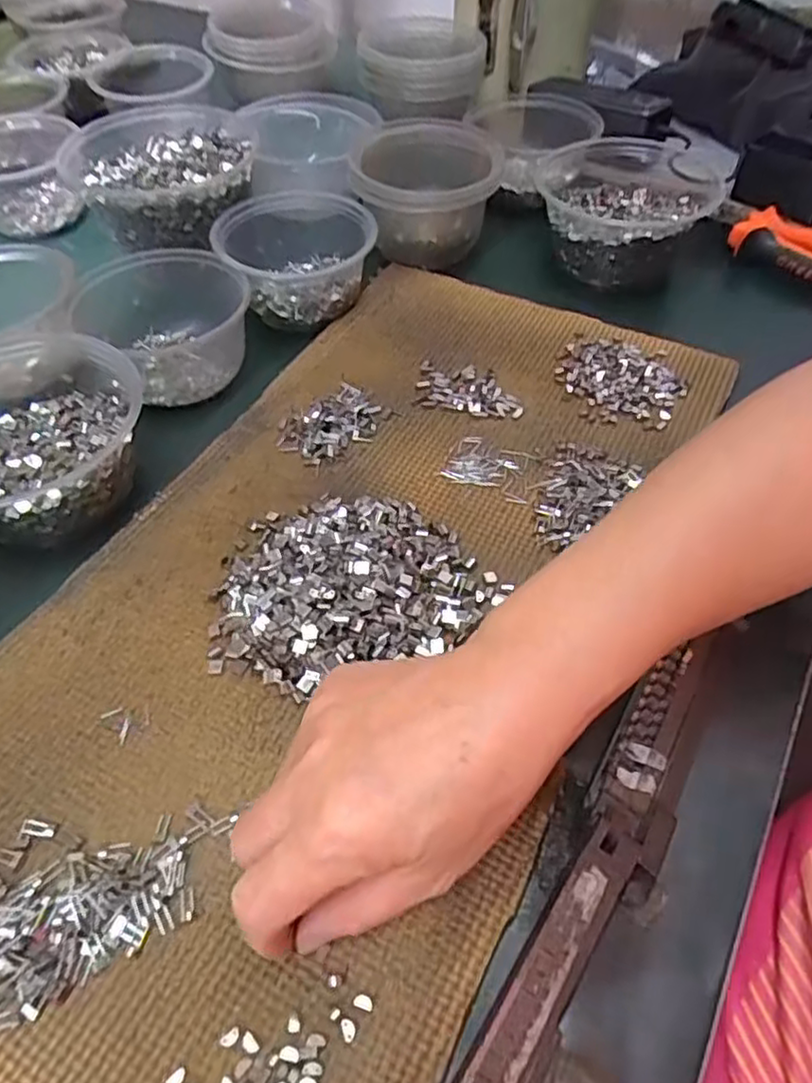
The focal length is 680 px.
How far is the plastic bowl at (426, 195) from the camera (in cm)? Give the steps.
Opposite edges: (350, 175), (502, 175)
True span ≈ 12.2 cm
Span in the image = 502 - 350 = 152 px
Distance = focal length × true span / span in the image = 680 × 12.2 / 152 = 54.6 cm
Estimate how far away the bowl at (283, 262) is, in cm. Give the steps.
Opposite edges: (209, 239), (376, 239)
True span ≈ 12.4 cm
Span in the image = 376 - 209 = 167 px
Distance = focal length × true span / span in the image = 680 × 12.4 / 167 = 50.5 cm
